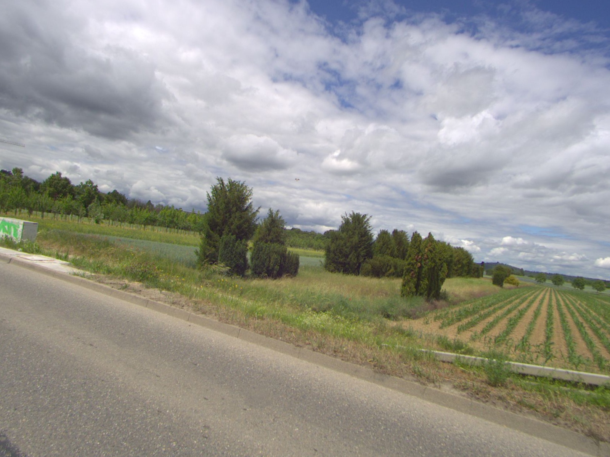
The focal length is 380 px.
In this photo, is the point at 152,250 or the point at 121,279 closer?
the point at 121,279

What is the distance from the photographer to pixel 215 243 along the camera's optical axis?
2024 centimetres

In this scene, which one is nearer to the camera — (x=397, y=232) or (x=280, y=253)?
(x=280, y=253)

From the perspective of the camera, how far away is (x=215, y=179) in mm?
20421

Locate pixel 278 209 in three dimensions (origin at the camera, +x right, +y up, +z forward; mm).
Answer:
(-1689, 1167, 24331)

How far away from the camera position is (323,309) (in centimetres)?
1331

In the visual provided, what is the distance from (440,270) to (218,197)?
15982mm

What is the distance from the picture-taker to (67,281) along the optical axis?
24.3 ft

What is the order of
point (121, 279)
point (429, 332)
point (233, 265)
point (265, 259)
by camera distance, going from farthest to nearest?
point (265, 259) > point (233, 265) > point (429, 332) > point (121, 279)

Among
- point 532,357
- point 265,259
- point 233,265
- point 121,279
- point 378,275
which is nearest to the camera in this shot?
point 121,279

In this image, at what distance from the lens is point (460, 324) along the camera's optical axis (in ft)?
59.9

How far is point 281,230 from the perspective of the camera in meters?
24.0

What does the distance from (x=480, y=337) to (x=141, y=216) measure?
2634 inches

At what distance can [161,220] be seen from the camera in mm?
76613

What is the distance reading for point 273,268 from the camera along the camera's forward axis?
67.7 feet

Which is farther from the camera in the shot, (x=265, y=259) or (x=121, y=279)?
(x=265, y=259)

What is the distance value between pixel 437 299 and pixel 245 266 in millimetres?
13823

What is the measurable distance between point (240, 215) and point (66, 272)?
1320cm

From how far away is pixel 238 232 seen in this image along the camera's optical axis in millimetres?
20596

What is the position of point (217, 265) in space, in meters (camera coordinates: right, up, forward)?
(-4.82, -1.94, 20.50)

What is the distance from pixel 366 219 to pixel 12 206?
59012mm

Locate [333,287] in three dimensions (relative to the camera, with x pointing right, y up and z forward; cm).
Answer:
(145, -288, 1901)

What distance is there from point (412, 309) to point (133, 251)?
14759mm
